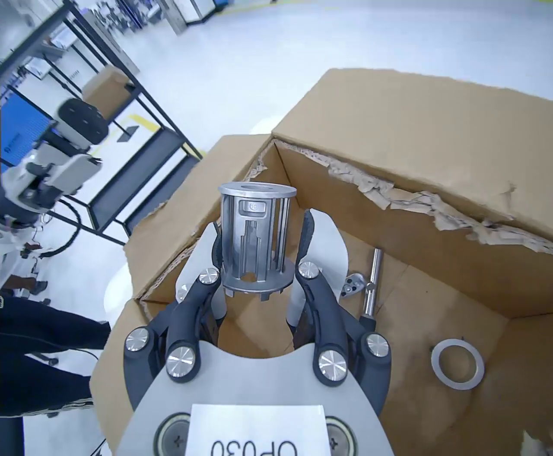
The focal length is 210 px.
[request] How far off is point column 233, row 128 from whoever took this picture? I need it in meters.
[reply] 1.655
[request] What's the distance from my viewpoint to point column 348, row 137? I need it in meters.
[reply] 0.190
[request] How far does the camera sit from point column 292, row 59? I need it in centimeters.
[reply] 179.8
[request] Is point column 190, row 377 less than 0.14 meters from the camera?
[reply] Yes
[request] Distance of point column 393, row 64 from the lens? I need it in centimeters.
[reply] 130.1
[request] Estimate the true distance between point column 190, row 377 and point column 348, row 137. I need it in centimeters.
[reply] 20.6
